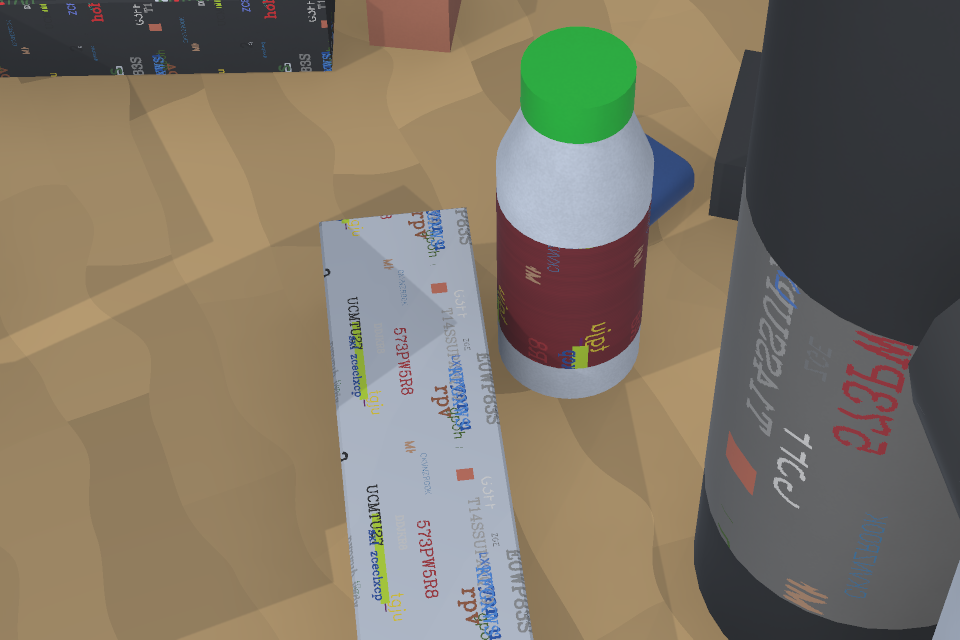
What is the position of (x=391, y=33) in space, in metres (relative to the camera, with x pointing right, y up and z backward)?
(-0.030, 0.098, -0.672)

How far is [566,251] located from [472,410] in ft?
0.17

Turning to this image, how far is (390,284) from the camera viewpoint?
0.56 meters

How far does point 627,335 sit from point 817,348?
15.6 centimetres

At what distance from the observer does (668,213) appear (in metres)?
0.63

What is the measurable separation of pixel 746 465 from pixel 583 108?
0.325 feet

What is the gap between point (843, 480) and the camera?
0.45 meters

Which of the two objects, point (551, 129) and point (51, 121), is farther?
point (51, 121)

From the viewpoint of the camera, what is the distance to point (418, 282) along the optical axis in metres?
0.56

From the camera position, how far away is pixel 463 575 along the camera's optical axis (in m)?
0.50

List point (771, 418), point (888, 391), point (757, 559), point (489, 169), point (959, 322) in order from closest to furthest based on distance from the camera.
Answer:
point (959, 322) → point (888, 391) → point (771, 418) → point (757, 559) → point (489, 169)

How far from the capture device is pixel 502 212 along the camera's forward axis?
0.54 meters

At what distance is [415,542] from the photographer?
0.51 m

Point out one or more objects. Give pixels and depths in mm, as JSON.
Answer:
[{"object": "bottle", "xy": [573, 217], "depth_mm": 520}]

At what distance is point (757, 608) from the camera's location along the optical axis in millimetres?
509

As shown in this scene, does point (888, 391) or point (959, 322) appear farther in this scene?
point (888, 391)

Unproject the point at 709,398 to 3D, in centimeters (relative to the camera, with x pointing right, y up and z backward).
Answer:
(6.8, -2.3, -58.4)

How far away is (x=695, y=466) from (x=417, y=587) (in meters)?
0.11
